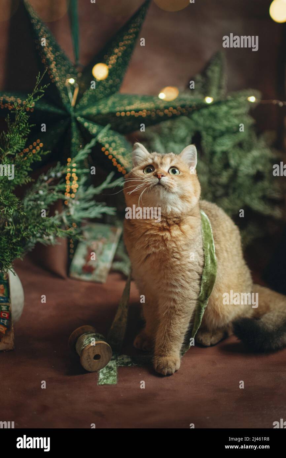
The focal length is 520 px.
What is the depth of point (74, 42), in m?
0.951
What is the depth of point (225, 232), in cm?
77.6
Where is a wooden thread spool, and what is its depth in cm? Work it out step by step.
Pixel: (90, 348)
Opposite edges: (76, 329), (103, 367)
Size in pixels = √((103 − 76)² + (367 − 329)²) = 47 px
Actual size ≈ 6.0 cm
Distance = focal length × actual size ÷ size in pixels = 520 × 6.0 ÷ 47 = 66.4 cm
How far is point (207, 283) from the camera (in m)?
0.707
